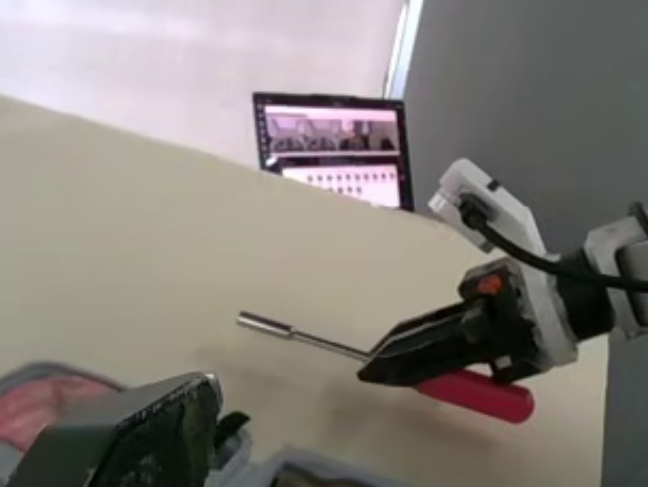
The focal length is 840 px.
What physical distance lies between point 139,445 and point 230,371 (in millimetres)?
373

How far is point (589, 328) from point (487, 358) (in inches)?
2.13

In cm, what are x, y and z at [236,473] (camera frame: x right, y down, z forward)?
(-3.4, 9.3, 33.6)

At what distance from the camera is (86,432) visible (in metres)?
0.08

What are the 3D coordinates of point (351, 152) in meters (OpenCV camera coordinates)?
(0.042, -0.122, 1.155)

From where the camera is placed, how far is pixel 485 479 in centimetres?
38.4

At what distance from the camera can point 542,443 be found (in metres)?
0.42

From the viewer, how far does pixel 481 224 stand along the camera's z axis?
410mm

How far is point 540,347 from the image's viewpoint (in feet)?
1.32

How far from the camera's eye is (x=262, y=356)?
0.47 metres

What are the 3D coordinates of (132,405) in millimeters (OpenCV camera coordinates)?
(-19, 16, 85)

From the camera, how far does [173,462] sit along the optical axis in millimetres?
89

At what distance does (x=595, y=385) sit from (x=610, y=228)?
0.414 feet

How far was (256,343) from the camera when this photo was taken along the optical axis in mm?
481

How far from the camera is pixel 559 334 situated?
0.40m
